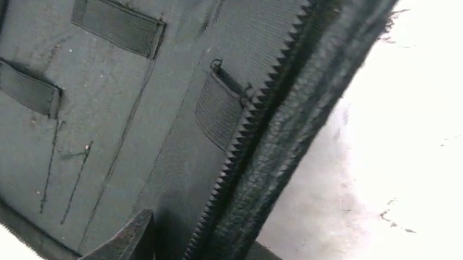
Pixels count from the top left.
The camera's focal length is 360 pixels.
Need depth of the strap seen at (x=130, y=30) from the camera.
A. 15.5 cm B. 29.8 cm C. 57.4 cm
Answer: A. 15.5 cm
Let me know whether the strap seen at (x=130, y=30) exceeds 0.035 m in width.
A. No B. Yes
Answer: A. No
